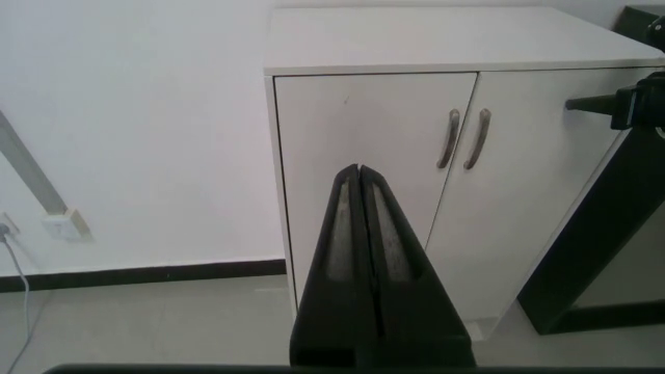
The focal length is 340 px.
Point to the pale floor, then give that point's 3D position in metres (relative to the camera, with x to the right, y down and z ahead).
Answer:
(156, 322), at (-0.478, 0.360, 0.938)

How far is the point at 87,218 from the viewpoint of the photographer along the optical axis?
33.49 inches

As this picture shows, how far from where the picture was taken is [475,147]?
0.46 metres

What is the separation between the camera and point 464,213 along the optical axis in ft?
1.82

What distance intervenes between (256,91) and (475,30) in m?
0.40

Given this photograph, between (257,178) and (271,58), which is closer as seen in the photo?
(271,58)

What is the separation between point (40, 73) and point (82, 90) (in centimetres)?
6.8

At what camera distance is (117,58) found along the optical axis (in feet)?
2.02

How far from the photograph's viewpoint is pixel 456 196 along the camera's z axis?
1.739 feet

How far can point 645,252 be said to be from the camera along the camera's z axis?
2.307 ft

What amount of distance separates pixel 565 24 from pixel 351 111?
1.314ft

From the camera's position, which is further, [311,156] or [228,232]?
[228,232]

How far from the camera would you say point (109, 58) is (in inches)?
24.22

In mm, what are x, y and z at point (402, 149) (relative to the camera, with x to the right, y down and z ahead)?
(97, -57, 456)

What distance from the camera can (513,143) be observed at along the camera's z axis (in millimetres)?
474

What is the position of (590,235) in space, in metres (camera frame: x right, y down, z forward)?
(0.558, 0.092, 0.723)

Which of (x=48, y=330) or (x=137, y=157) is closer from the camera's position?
(x=137, y=157)

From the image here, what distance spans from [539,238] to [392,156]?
0.37 meters
